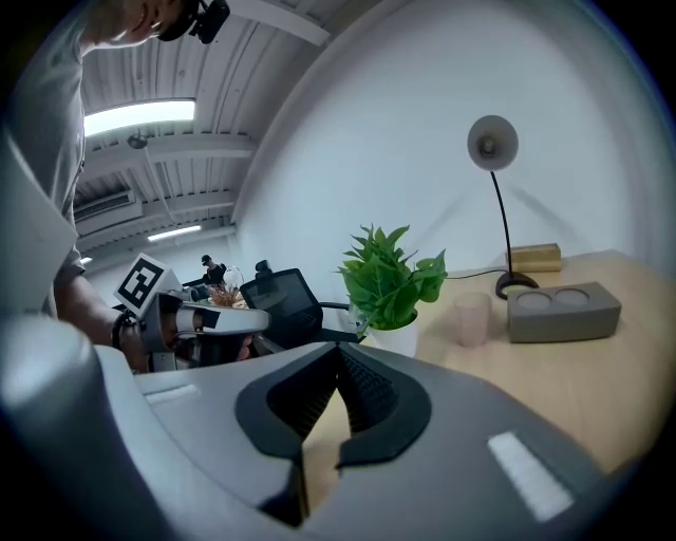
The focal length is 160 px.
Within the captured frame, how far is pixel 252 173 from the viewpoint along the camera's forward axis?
2007mm

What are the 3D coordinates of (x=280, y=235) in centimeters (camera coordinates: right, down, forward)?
(-72.3, -39.8, 186.8)

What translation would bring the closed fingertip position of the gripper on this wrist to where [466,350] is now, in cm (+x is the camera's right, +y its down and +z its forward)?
(25.2, 10.7, 13.3)

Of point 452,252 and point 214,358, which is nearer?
point 214,358

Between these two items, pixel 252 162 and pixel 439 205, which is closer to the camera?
pixel 439 205

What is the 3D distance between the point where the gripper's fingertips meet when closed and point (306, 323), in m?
1.026

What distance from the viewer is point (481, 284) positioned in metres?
0.464

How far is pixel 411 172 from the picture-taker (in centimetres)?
71.9

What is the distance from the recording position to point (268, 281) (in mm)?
1000

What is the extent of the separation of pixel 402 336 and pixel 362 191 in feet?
3.026

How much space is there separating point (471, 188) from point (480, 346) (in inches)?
26.65

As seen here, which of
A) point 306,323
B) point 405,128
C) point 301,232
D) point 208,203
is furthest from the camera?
point 208,203

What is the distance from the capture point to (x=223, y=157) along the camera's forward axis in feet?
5.984

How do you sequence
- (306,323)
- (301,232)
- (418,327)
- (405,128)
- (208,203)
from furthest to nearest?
(208,203) → (301,232) → (306,323) → (405,128) → (418,327)

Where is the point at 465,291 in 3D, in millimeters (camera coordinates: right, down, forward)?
(438, 82, 468)

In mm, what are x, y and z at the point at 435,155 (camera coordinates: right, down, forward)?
(466, -541, 609)

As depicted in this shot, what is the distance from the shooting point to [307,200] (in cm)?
135.7

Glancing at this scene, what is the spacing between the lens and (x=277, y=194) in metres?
1.704

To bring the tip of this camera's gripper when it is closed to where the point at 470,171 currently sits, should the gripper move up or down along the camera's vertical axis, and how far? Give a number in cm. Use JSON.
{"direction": "up", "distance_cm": 48.2}

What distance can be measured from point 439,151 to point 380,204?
42.8 cm

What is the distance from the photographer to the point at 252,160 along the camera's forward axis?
67.96 inches

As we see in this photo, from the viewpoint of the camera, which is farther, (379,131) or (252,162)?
(252,162)

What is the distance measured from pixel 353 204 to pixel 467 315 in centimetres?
95.7

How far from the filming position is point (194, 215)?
2953mm

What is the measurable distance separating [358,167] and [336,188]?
0.776 feet

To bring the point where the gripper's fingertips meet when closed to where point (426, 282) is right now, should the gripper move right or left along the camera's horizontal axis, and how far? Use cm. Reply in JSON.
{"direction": "right", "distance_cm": 15.9}

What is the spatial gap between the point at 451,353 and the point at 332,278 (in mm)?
1190
